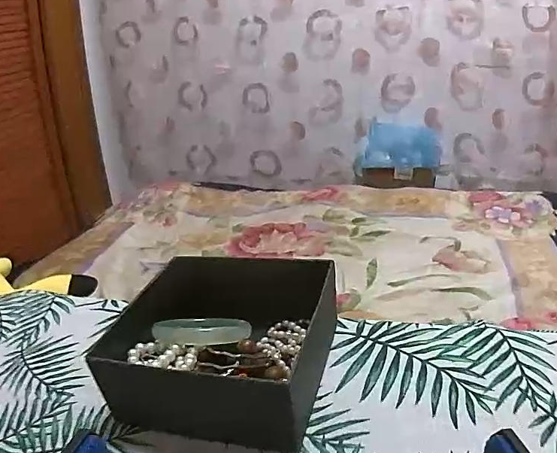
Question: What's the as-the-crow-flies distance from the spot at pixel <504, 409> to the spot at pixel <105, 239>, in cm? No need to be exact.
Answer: 117 centimetres

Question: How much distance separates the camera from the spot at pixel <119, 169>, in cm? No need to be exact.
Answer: 244 centimetres

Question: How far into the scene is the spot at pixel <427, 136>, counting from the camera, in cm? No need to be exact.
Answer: 196 centimetres

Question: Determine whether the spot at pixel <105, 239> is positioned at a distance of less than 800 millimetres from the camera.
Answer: no

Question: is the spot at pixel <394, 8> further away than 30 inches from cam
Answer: yes

